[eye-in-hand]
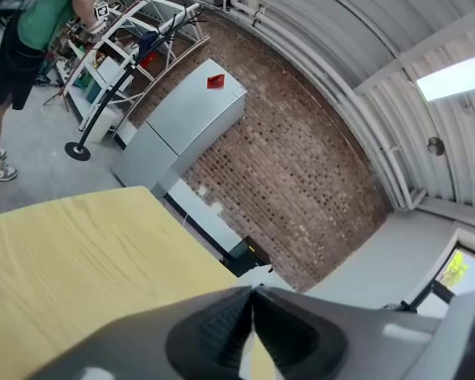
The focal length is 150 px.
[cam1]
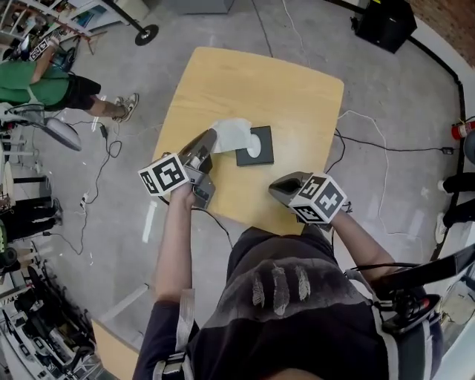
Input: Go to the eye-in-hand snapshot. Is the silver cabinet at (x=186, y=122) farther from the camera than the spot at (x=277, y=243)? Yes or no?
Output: no
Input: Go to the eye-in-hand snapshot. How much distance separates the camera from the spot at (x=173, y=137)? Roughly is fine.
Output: 1.3 m
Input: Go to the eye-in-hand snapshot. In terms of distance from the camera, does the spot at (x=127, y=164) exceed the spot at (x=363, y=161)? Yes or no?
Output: no
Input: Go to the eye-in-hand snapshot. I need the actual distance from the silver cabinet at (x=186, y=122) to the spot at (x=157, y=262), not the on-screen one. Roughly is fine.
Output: 1.3 m
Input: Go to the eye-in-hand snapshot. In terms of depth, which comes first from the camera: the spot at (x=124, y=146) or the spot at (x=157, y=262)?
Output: the spot at (x=157, y=262)
